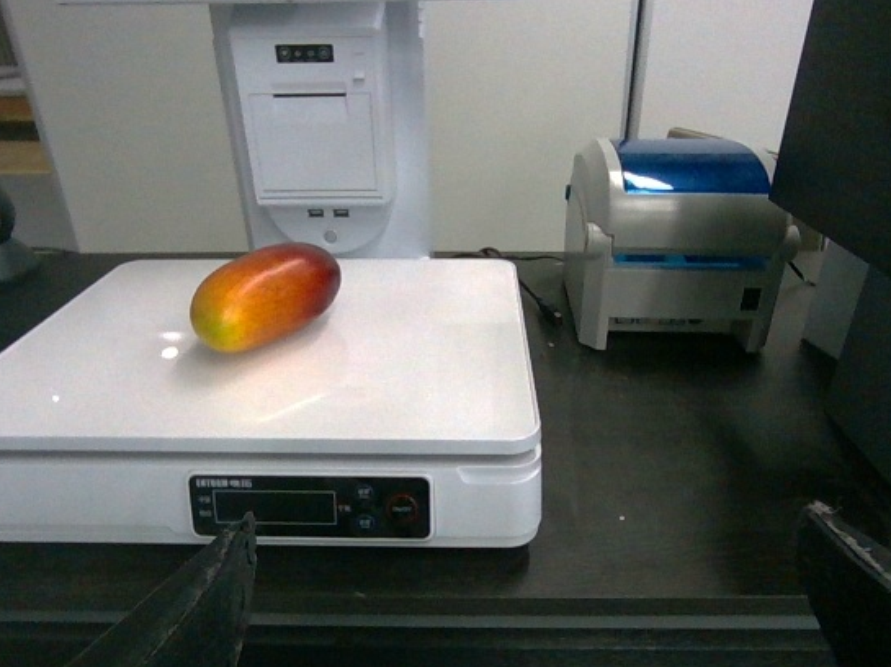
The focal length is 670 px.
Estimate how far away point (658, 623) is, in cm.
38.0
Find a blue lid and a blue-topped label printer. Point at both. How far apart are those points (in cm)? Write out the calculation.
Blue lid: at (711, 156), depth ≈ 58.3 cm
Blue-topped label printer: at (679, 246), depth ≈ 57.5 cm
Difference across the image ≈ 8.7 cm
Depth difference = 58.3 - 57.5 = 0.8 cm
Straight-line distance = √(difference across the image² + depth difference²) = √(8.7² + 0.8²) = 8.7 cm
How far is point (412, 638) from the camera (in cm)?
37.4
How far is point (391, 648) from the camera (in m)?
0.376
